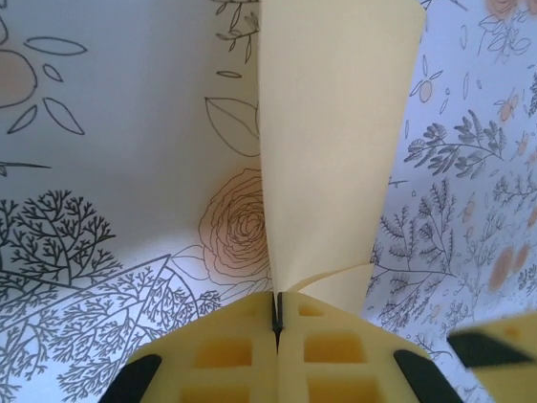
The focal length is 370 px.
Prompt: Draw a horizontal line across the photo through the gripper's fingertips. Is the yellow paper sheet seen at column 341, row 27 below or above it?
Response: Above

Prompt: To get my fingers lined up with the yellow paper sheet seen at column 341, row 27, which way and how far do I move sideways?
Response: Right by 0.8in

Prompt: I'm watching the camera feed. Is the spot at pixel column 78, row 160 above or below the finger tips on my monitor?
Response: Above

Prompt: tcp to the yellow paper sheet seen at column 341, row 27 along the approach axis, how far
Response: 2.4in

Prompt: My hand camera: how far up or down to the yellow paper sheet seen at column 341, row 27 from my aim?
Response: Up by 2.4in

